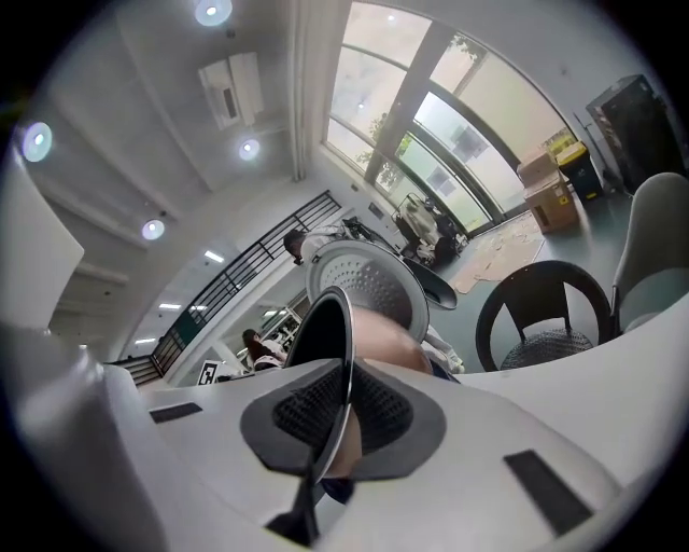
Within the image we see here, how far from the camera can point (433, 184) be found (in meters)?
2.88

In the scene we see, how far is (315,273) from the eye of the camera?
0.34 m

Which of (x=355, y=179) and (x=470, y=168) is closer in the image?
(x=470, y=168)

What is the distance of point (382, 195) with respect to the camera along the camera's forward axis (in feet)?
13.37

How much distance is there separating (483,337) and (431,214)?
124.15 inches

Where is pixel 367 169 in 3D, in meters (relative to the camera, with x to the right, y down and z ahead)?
(0.532, -2.883, 3.759)

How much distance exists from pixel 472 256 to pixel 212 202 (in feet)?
23.36

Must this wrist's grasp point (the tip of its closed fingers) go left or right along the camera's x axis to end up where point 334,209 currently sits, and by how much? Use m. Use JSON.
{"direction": "left", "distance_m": 0.425}

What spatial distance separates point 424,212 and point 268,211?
4630 mm

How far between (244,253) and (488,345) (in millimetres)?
5521

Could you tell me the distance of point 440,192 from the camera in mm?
2873

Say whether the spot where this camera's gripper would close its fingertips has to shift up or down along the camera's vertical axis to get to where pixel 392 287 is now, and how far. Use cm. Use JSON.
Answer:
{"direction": "up", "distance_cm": 4.2}

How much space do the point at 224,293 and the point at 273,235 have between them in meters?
2.37

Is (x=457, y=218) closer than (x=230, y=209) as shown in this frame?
Yes

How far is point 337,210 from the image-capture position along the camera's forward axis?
4.99 m

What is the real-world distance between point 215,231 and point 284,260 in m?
2.70

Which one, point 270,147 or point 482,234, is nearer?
point 482,234

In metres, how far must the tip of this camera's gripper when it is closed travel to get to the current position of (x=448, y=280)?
3.02

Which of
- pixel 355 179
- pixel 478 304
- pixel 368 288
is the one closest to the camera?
pixel 368 288

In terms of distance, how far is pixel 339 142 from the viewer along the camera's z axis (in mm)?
3788

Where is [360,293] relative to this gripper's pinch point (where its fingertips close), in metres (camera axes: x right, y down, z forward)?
(0.031, -0.029, 0.197)

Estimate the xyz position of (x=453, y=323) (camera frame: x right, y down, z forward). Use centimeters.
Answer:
(124.3, 50.4, 168.1)

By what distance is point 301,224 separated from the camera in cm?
490.6

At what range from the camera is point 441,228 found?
9.617 feet

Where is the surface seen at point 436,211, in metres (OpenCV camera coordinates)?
(1.852, -1.429, 3.001)

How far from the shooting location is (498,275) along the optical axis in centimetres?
153.9

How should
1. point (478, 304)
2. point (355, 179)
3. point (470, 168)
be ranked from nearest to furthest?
point (478, 304)
point (470, 168)
point (355, 179)
